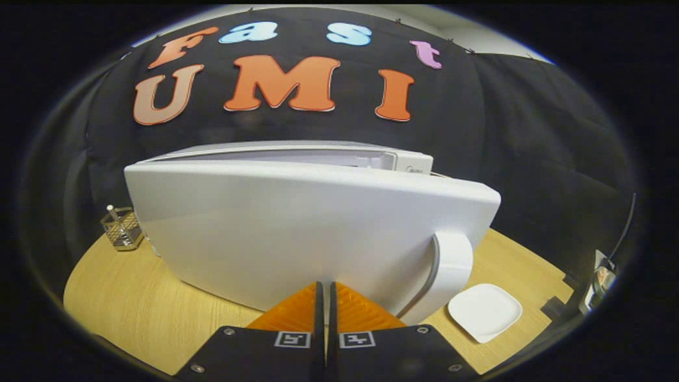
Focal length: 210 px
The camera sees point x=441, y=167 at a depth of 0.916 metres.
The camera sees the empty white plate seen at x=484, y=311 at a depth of 0.233 metres.
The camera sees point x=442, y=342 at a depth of 0.057 metres.
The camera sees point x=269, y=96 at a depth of 0.608 metres.
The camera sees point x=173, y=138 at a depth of 0.547 metres.
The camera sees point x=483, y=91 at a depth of 0.854 metres.
